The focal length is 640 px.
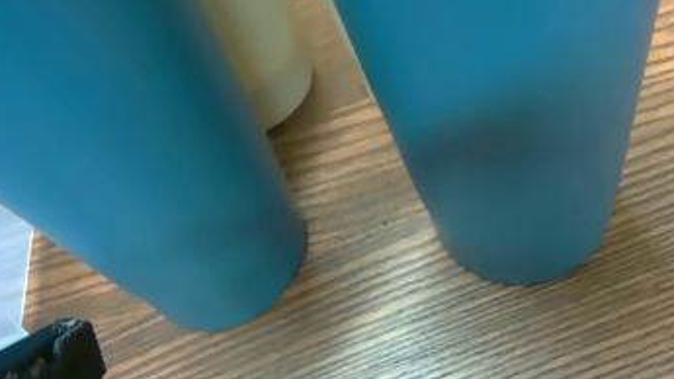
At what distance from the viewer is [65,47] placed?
0.140 m

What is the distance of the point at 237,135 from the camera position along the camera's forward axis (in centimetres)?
20.2

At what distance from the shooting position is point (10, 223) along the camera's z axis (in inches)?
12.56

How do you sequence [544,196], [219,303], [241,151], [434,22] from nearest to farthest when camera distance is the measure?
[434,22]
[544,196]
[241,151]
[219,303]

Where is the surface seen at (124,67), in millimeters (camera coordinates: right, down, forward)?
(-50, -29, 153)

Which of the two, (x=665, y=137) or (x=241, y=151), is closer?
(x=241, y=151)

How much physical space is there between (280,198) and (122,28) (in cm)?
10.6

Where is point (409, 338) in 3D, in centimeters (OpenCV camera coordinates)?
(2.6, 5.3, 23.1)

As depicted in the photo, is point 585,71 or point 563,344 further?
point 563,344

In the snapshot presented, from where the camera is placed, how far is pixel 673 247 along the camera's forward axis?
0.222 meters

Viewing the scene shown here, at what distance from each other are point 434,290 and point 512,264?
0.113 ft

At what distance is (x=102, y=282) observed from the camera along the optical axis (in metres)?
0.284

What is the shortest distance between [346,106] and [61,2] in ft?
0.601

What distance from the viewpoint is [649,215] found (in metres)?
0.231

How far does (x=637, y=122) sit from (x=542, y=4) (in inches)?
6.43

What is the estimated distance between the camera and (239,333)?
251 mm

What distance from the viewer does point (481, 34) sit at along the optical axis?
4.88 inches

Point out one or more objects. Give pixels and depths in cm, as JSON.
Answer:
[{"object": "blue cups", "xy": [26, 71], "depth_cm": 13.8}]
